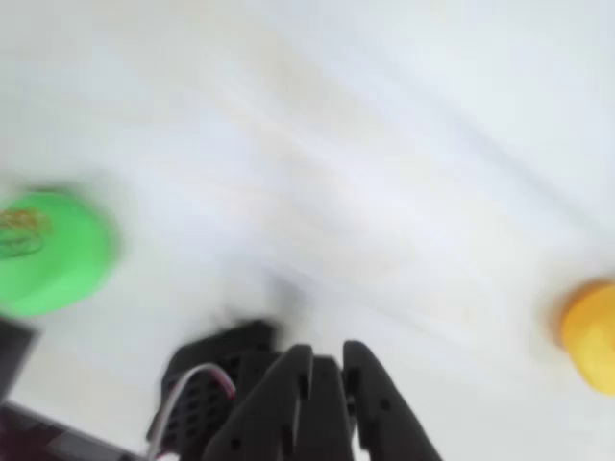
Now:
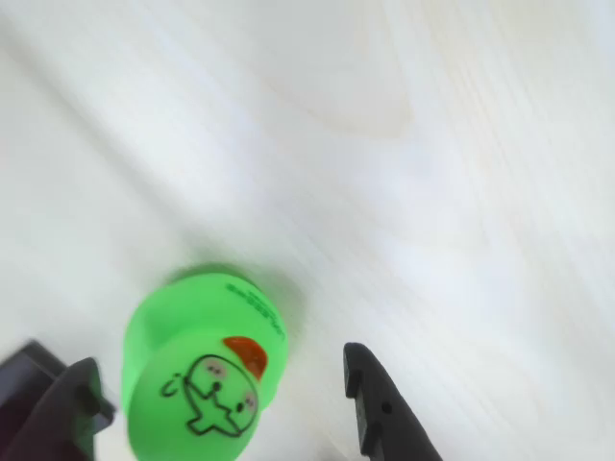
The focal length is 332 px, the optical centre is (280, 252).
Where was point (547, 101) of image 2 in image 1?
[229, 33]
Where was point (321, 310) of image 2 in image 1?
[138, 244]
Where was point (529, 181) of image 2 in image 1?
[243, 96]
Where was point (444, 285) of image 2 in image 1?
[218, 193]
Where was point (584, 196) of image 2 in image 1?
[286, 92]
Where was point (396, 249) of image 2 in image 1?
[172, 178]
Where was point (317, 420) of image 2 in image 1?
[172, 328]
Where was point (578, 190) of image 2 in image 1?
[279, 90]
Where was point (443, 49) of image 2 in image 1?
[139, 21]
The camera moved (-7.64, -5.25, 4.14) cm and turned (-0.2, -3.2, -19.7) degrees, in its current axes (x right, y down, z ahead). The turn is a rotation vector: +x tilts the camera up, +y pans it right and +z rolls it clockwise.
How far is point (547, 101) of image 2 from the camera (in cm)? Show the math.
Same point in image 1: (229, 33)
Lens distortion: small
Corrected for the turn = (229, 33) rotated by (0.2, 3.2, 19.7) degrees = (324, 30)
Parallax in x = 324 - 547 = -223 px
Pixels from centre = 324 - 280 = 44 px
Depth = (focal length × move right - pixels from centre × move ahead) / parallax = (332 × (-7.64) - 44 × 4.14) / (-223) = (-2536.48 - 182.16) / (-223) = -2718.64 / (-223) = 12.2 cm
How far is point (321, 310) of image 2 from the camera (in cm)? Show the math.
Same point in image 1: (138, 244)
Lens distortion: small
Corrected for the turn = (138, 244) rotated by (0.2, 3.2, 19.7) degrees = (170, 200)
Parallax in x = 170 - 321 = -151 px
Pixels from centre = 170 - 280 = -110 px
Depth = (focal length × move right - pixels from centre × move ahead) / parallax = (332 × (-7.64) - (-110) × 4.14) / (-151) = (-2536.48 - (-455.4)) / (-151) = -2081.08 / (-151) = 13.8 cm
